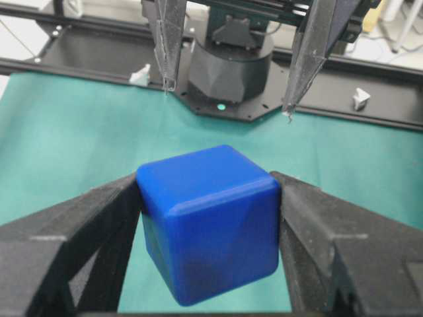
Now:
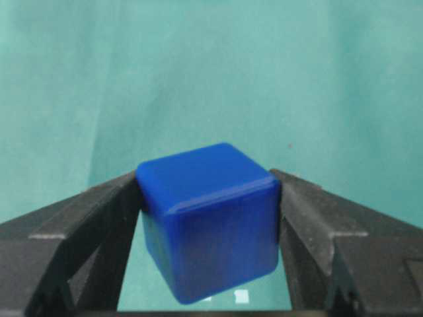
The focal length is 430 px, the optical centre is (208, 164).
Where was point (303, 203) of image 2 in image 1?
on the gripper
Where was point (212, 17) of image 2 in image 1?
hidden
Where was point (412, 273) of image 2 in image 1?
on the gripper
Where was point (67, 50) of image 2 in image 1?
hidden
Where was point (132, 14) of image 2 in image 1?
hidden
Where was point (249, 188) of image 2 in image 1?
moved
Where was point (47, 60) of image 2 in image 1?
hidden
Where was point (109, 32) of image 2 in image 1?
hidden
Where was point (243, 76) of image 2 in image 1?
hidden
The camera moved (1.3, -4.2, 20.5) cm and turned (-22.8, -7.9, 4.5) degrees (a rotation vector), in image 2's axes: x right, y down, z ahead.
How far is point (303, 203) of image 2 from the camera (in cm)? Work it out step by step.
In image 1: it moves with the camera, so can't triangulate
Depth ~ 11.2 cm
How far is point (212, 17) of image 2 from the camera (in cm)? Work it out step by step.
In image 1: hidden, so can't triangulate
Depth ~ 30.0 cm
